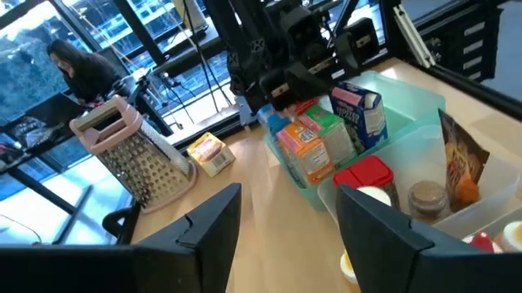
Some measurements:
1. If I put my fingers on the left side of the brown packet near [466, 155], from the camera's view, are they between the brown packet near [466, 155] and the red lid near [372, 172]?
yes
2. Sweeping right in the camera image, does the gripper travel away from or toward the brown packet near [466, 155]?
toward
3. Is it false that the red lid near [372, 172] sits right of the photo's centre?
no
